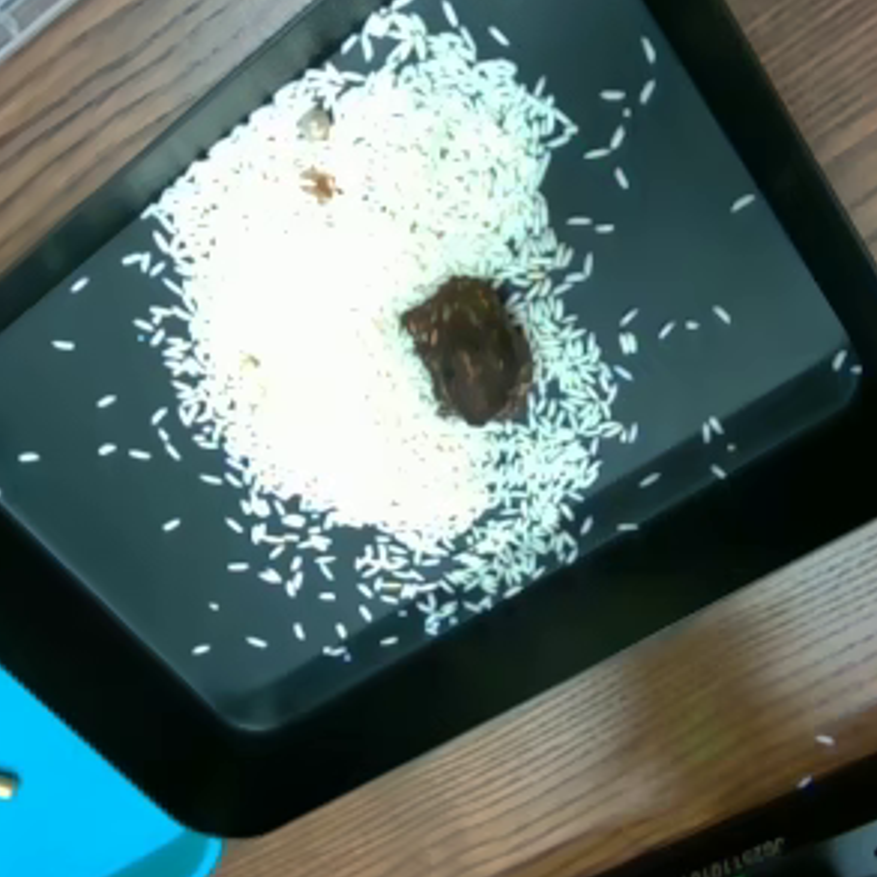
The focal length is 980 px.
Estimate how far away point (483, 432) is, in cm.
29.7
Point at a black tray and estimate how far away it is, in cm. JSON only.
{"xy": [240, 731], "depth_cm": 35.6}
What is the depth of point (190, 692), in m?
0.351
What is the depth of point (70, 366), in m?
0.298
